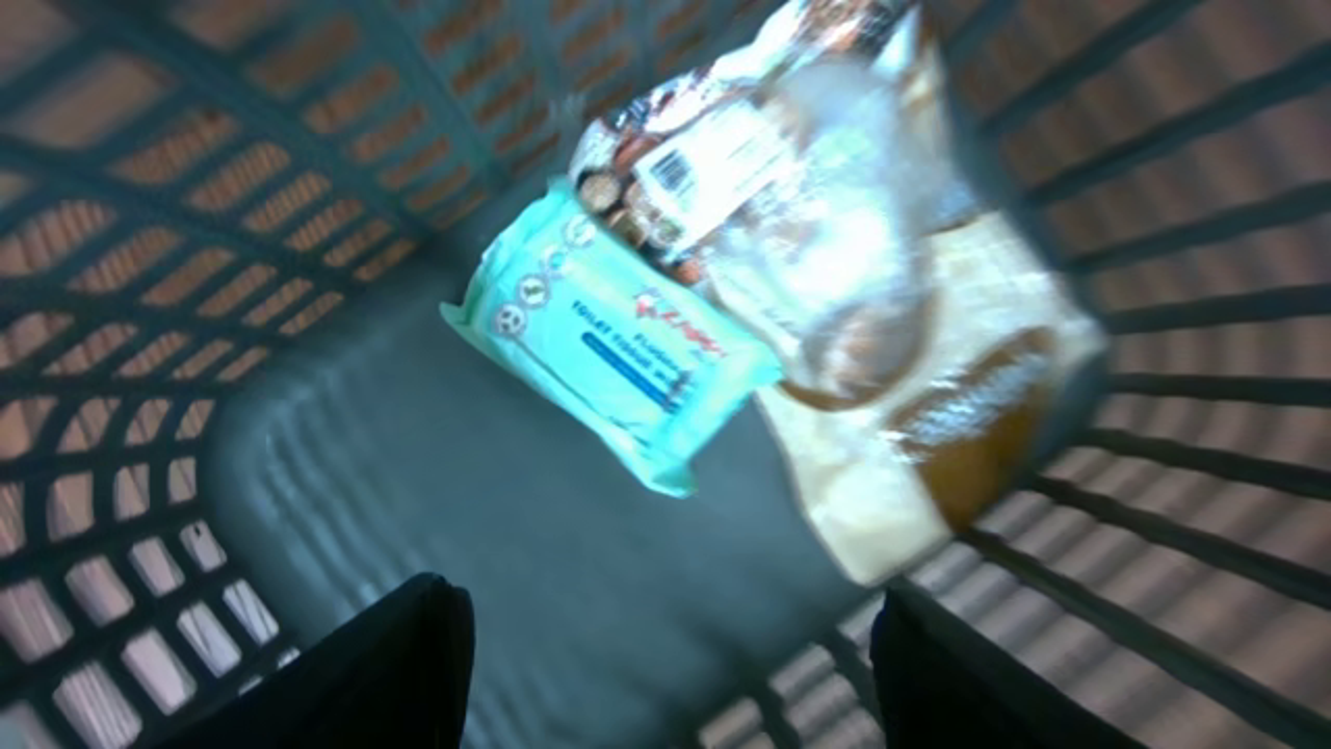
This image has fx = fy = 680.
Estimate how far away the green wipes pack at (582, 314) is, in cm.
28.2
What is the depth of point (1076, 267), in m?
0.28
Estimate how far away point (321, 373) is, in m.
0.29
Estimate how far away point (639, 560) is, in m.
0.30
